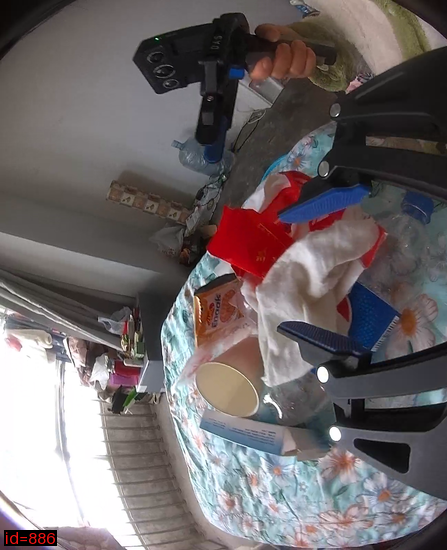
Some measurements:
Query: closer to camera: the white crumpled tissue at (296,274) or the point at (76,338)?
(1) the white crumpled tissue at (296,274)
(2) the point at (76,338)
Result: 1
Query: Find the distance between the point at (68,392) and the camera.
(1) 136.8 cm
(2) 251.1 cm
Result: 1
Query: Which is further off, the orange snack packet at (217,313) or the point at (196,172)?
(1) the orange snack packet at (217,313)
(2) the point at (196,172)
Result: 2
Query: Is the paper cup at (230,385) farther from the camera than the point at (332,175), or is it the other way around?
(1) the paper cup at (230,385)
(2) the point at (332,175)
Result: 1
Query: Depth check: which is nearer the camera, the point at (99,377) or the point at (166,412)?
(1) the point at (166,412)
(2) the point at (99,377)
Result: 2
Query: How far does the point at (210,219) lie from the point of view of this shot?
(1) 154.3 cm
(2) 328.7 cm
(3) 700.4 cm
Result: 1
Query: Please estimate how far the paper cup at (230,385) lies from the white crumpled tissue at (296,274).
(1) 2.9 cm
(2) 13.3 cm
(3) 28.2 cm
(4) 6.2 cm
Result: 2
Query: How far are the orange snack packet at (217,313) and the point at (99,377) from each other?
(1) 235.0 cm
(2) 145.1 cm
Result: 2
